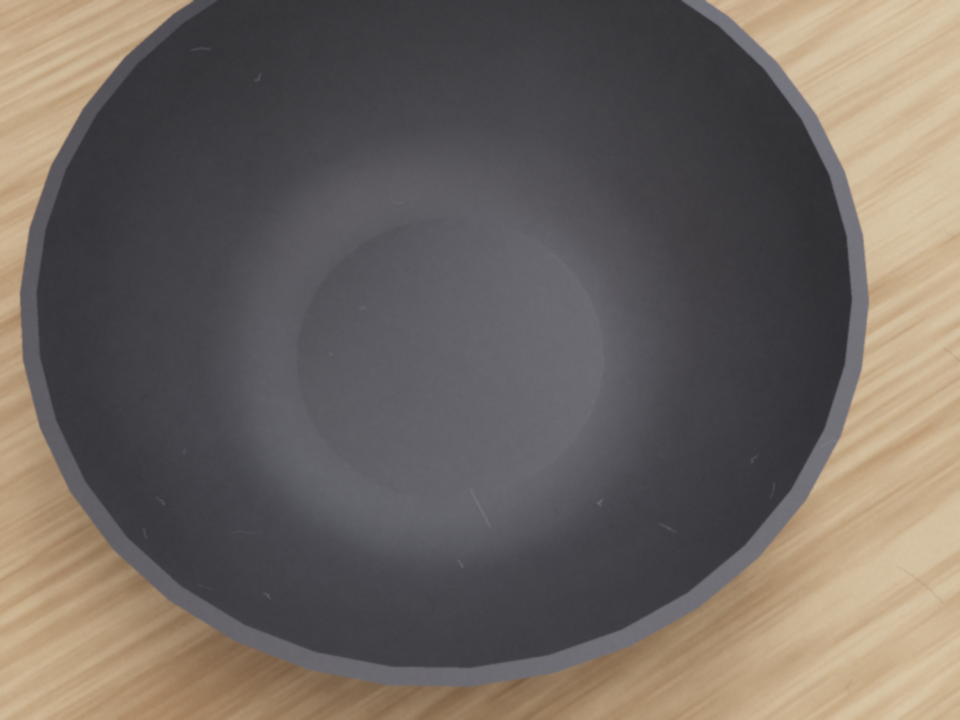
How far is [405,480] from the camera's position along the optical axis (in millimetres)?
306

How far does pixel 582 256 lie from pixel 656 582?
0.266 ft

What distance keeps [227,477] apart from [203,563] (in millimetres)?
28

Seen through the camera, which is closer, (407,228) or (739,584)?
(739,584)

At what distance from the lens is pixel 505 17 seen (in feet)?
1.046

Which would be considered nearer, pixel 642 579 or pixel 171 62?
pixel 642 579

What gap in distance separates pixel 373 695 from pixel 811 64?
16.8 centimetres

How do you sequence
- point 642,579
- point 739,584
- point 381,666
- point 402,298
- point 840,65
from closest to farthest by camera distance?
point 381,666, point 642,579, point 739,584, point 402,298, point 840,65

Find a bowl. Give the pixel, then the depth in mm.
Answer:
(443, 323), 319 mm

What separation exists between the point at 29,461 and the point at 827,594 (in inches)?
6.29

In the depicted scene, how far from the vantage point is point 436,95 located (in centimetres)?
32.8

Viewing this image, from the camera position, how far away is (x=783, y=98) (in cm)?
29.3

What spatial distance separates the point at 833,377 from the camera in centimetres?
27.3

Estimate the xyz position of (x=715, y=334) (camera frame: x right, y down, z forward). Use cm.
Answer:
(4.6, -0.5, 30.7)

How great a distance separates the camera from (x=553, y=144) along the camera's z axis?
327mm

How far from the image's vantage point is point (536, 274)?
0.323m

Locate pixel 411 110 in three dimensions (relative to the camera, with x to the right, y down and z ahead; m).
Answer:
(-0.014, -0.052, 0.328)

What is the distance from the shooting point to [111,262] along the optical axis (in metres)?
0.299
